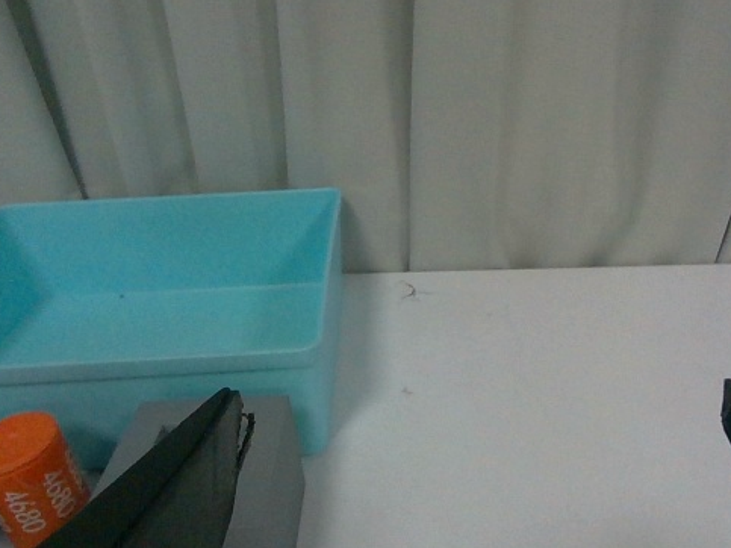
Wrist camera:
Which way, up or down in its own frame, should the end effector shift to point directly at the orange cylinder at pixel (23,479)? down
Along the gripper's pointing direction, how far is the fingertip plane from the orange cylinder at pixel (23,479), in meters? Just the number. 0.142
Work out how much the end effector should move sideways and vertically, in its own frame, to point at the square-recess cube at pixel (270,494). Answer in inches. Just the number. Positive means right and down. (-3.2, 7.2)
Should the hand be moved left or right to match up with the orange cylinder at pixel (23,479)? left
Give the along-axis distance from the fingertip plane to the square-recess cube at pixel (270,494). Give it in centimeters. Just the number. 12.5
